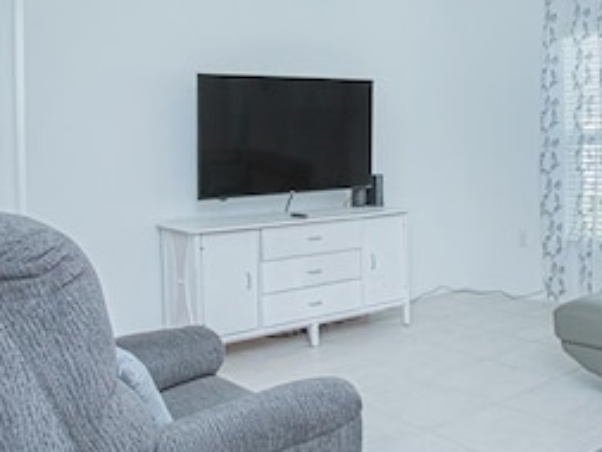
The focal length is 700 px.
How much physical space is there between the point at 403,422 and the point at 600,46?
2841mm

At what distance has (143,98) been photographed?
13.0 ft

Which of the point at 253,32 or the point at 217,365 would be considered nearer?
the point at 217,365

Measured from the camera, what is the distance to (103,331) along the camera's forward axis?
4.76 ft

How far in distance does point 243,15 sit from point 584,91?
7.53ft

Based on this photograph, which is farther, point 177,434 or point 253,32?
point 253,32

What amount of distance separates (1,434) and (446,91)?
4510mm

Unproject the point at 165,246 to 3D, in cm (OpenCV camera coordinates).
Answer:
(-74, 10, 405)

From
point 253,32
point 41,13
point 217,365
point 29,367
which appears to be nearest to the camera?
point 29,367

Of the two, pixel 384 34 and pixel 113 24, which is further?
pixel 384 34

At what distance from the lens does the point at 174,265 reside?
3.97 m

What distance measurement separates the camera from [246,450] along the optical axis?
5.36ft

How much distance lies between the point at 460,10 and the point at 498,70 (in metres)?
0.63

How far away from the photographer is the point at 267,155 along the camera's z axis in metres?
4.22

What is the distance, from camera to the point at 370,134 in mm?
4633

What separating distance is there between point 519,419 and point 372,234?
1671mm

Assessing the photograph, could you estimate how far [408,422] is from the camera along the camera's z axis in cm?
305

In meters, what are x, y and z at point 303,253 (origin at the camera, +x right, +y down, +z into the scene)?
(0.03, 0.14, 4.12)

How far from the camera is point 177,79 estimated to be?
13.3 ft

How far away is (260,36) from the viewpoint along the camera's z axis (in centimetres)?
432

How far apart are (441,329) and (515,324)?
48 cm

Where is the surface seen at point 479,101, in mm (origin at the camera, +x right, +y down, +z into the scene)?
(1393, -975, 5246)

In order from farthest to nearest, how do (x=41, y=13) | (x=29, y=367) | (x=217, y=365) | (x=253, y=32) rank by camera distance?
(x=253, y=32) → (x=41, y=13) → (x=217, y=365) → (x=29, y=367)
